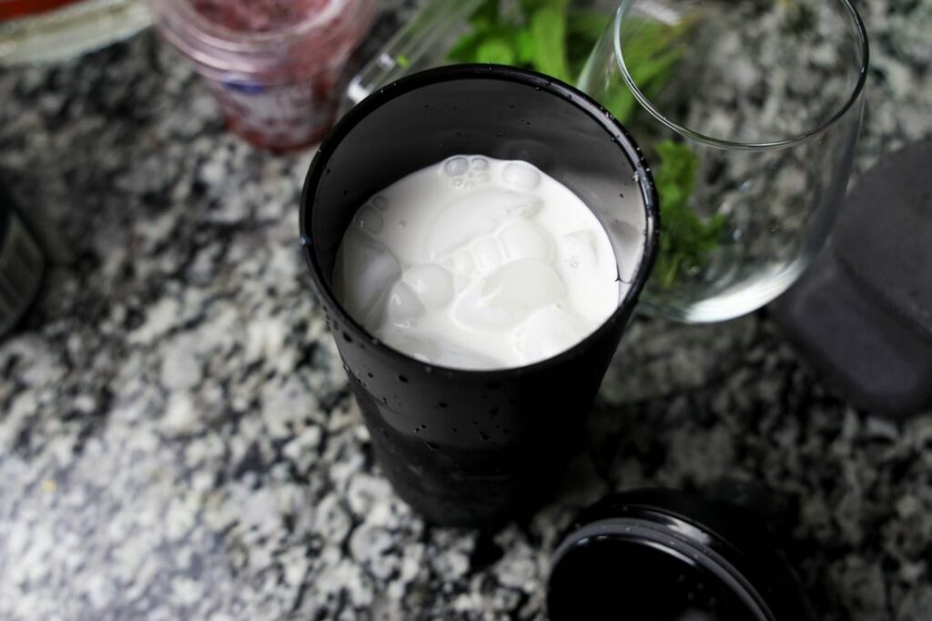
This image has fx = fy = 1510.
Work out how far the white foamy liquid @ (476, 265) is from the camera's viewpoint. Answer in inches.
about 16.9 inches
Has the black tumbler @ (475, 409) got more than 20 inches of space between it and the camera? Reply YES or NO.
NO
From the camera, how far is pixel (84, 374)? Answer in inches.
about 21.7 inches
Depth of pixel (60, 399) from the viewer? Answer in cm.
about 54.6 centimeters
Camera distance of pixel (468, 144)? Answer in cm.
about 44.1 centimeters
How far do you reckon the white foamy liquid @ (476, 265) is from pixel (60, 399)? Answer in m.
about 0.194 meters
